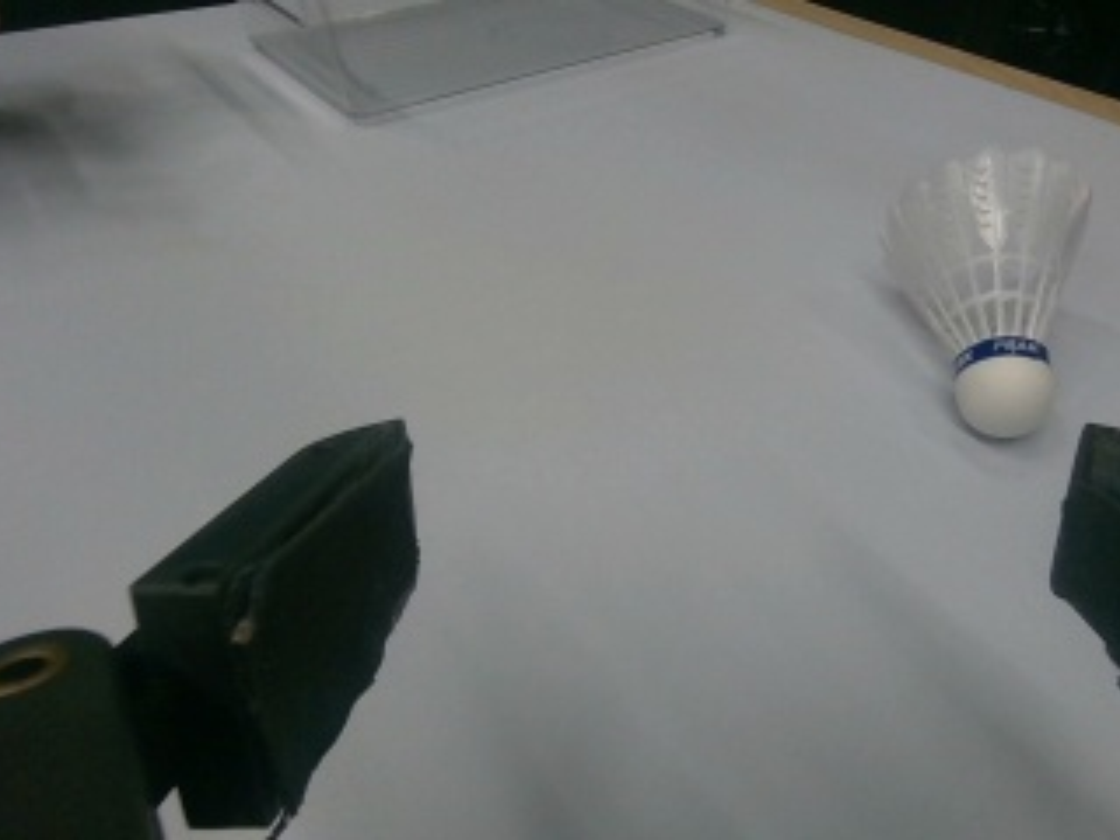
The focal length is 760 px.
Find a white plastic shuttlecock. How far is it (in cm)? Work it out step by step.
Pixel: (985, 225)
Endpoints: (955, 390), (999, 152)
Size in the image = √((999 - 955)² + (390 - 152)²) = 242 px
Actual size ≈ 7.2 cm
Depth = focal length · actual size / size in the image = 760 · 7.2 / 242 = 22.6 cm
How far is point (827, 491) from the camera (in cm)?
20.1
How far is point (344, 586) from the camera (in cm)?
7.3
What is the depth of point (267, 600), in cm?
6.1
